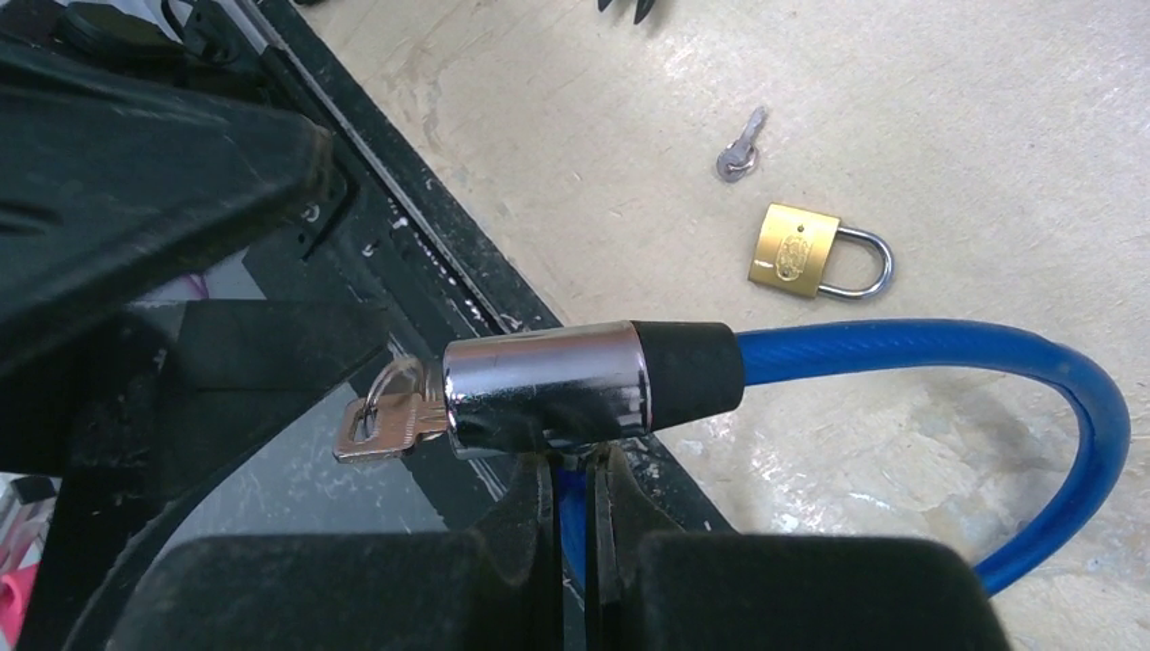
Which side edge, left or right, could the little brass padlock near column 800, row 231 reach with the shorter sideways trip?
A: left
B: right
B: right
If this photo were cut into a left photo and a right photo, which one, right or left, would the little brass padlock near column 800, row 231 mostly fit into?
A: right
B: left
A: right
